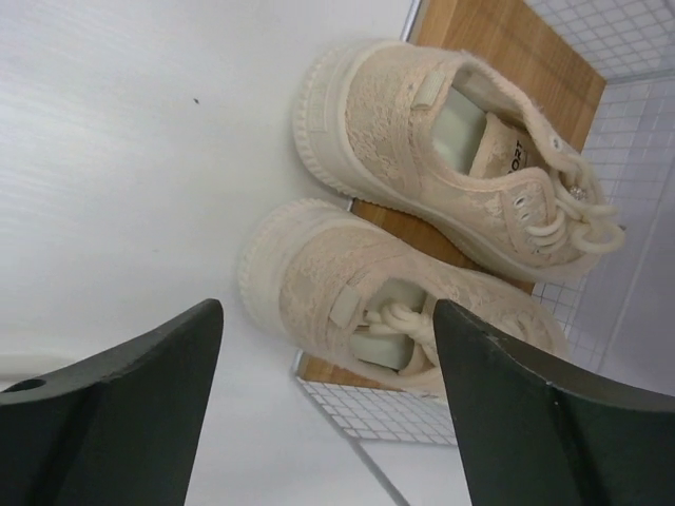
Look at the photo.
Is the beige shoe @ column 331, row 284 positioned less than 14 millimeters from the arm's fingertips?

No.

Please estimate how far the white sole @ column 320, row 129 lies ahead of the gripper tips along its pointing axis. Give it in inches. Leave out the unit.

3.7

